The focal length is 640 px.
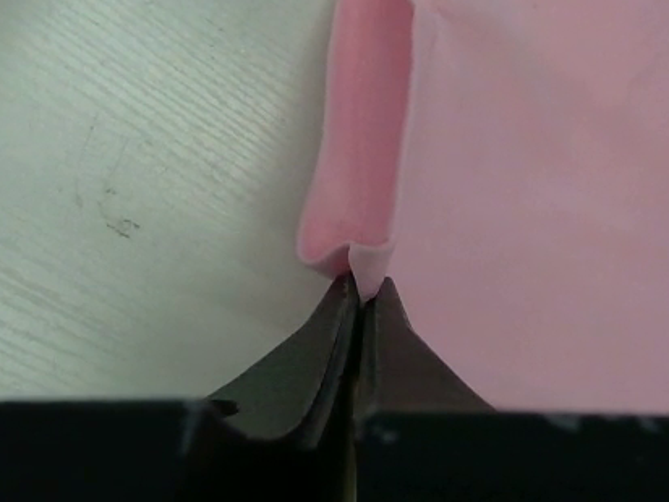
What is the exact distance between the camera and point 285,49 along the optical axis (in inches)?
8.57

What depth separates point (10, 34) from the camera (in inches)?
7.86

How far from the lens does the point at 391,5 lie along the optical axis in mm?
237

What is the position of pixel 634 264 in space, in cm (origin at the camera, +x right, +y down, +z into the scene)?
(13.0, 0.6, 26.5)

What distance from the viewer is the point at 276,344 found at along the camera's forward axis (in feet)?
0.738

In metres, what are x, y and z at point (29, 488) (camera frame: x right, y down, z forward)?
(-0.015, 0.011, 0.033)

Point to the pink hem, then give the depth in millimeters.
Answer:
(371, 143), 240 millimeters

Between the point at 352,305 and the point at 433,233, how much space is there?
12.9 cm

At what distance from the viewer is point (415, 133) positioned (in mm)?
241

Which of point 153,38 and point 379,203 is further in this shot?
point 379,203

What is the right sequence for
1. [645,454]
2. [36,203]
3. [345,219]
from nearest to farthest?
[645,454], [36,203], [345,219]

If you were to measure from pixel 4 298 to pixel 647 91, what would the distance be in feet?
0.845

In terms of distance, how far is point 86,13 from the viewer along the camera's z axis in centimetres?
20.4

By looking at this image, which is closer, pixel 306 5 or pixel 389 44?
pixel 306 5

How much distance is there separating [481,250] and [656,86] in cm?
11.0

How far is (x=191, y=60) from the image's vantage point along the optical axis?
8.33 inches

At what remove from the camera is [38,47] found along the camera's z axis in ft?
0.662

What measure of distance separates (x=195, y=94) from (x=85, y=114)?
34 mm
